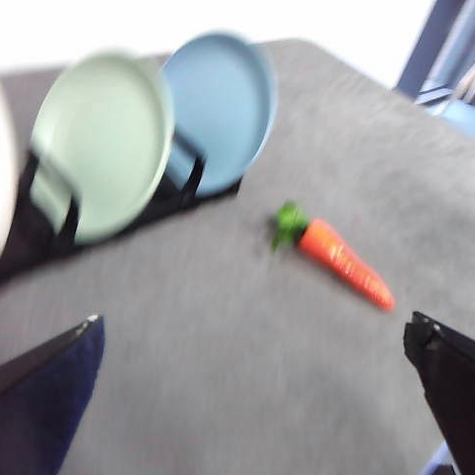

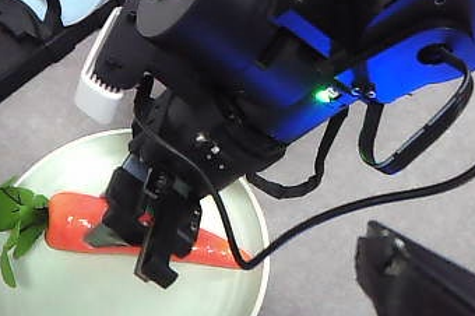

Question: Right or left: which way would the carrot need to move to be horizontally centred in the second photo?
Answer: right

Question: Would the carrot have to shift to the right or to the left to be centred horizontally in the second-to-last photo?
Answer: left

